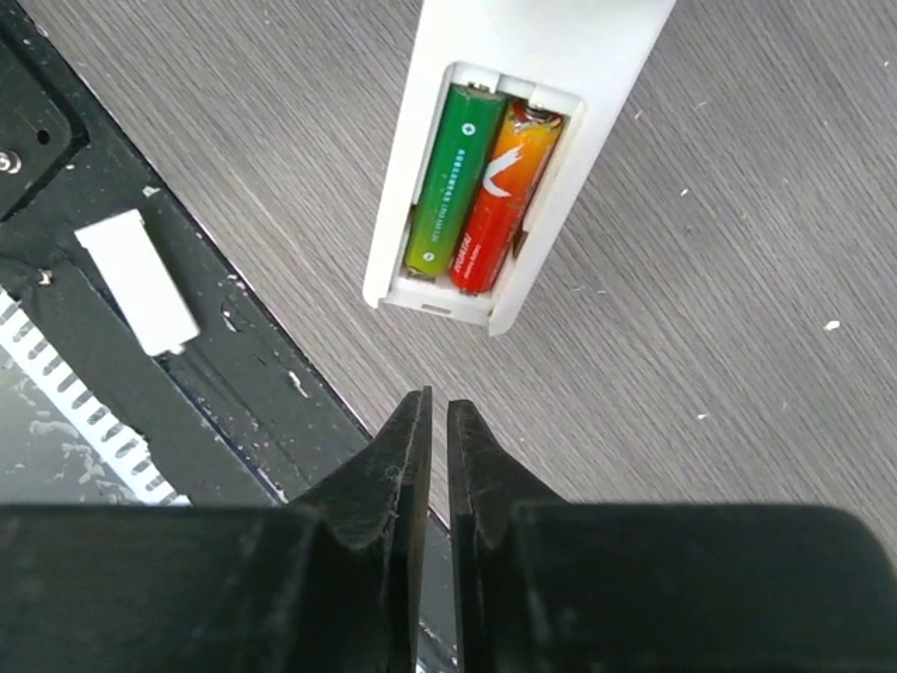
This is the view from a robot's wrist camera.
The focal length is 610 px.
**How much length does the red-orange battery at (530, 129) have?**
About 39 millimetres

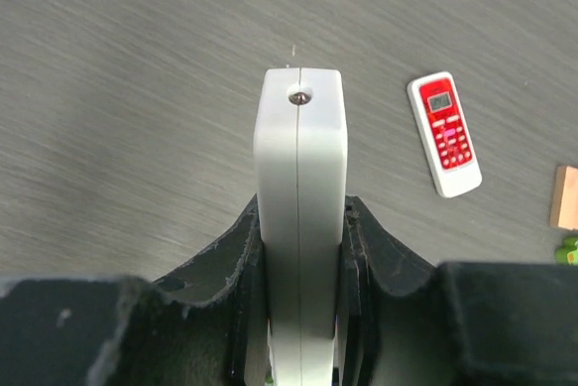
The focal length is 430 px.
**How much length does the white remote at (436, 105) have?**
About 132 millimetres

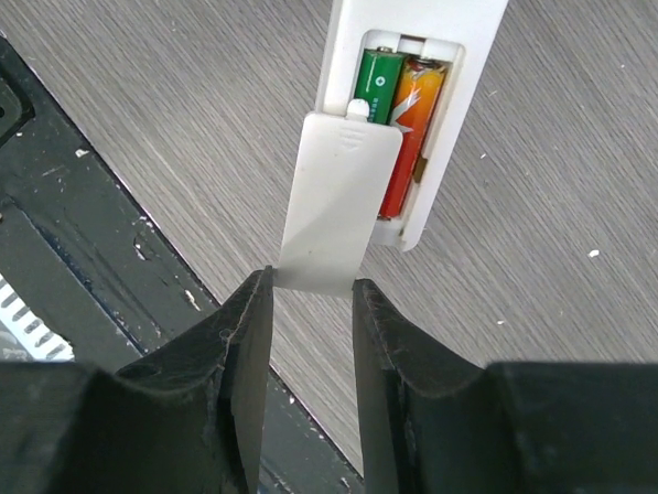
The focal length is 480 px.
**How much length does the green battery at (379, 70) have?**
About 15 millimetres

